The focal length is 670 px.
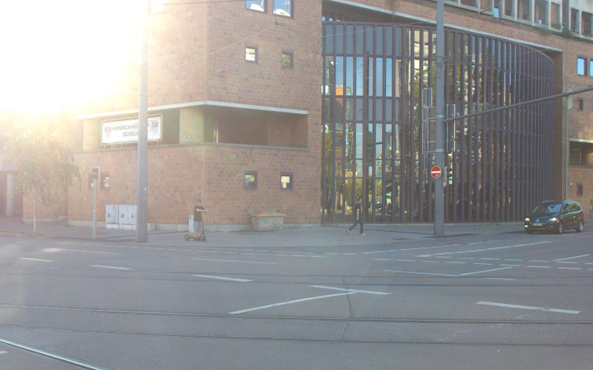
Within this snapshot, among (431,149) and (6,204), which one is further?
(6,204)

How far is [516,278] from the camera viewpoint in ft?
43.8

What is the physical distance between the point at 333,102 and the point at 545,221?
13.5 metres

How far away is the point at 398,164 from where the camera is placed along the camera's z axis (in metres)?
44.9

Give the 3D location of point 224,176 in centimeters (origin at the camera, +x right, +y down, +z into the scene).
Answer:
(-382, -43, 3541)

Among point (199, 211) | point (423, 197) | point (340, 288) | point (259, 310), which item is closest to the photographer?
point (259, 310)

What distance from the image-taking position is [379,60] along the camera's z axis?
4360cm

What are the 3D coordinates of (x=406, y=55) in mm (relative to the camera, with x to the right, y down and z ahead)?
(6678, -7549, 40905)

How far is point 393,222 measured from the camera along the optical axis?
40.5m

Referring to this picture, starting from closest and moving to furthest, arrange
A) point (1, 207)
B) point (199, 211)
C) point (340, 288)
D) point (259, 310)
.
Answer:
point (259, 310), point (340, 288), point (199, 211), point (1, 207)

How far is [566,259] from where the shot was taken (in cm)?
1789

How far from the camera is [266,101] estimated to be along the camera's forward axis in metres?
37.1

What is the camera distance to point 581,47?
55297 mm

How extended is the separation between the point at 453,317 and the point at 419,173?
32677 millimetres

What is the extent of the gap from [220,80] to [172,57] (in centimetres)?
318

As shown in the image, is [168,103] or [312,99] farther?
[312,99]

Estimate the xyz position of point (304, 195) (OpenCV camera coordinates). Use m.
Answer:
(0.46, 0.55, 38.48)

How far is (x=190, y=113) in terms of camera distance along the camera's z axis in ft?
118

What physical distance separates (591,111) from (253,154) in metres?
33.4

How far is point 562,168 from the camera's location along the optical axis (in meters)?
53.6

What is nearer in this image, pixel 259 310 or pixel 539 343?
pixel 539 343

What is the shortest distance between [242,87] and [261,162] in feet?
13.3

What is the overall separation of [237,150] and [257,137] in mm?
5263
